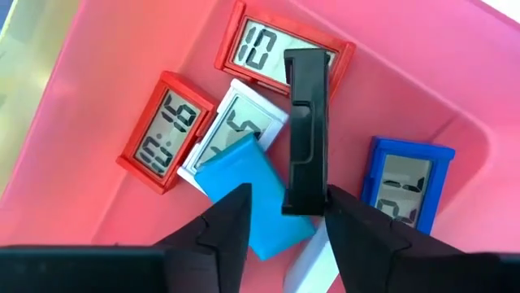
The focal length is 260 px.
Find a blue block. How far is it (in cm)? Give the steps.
Position in the image: (239, 166)
Opposite edges: (221, 152), (285, 248)
Apparent span = √((285 - 221)² + (248 - 152)²) = 115 px
True span ≈ 5.8 cm
Depth = focal length · true span / apparent span = 260 · 5.8 / 115 = 13.1 cm
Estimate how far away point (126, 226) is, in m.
0.175
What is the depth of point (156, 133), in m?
0.149
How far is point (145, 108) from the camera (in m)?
0.147
